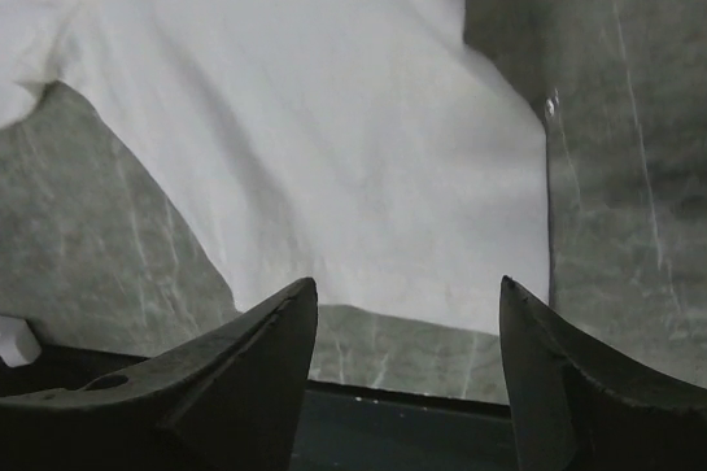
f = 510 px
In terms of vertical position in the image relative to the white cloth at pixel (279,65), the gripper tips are further down.
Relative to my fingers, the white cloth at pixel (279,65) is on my left.
